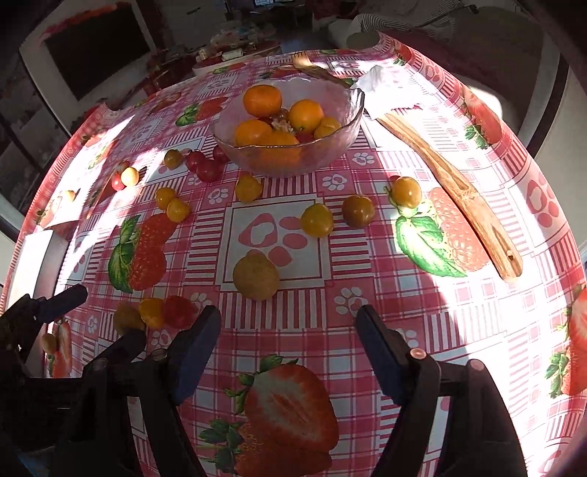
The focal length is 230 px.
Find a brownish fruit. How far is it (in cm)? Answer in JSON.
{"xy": [357, 207], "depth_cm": 13.2}
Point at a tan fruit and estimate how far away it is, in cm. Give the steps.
Position in the image: (255, 277)
Edges: (239, 260), (273, 294)
Span in the image = sqrt((273 - 239)^2 + (294 - 260)^2) = 48 px
Real span ≈ 2.7 cm
Depth = focal length * real span / span in the image = 230 * 2.7 / 48 = 12.9 cm
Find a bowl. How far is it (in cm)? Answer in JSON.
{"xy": [343, 103], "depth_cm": 17.9}
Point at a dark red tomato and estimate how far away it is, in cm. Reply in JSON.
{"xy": [178, 308], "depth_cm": 12.4}
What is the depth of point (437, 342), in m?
0.105
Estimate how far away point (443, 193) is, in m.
0.149
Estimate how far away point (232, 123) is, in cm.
17.9
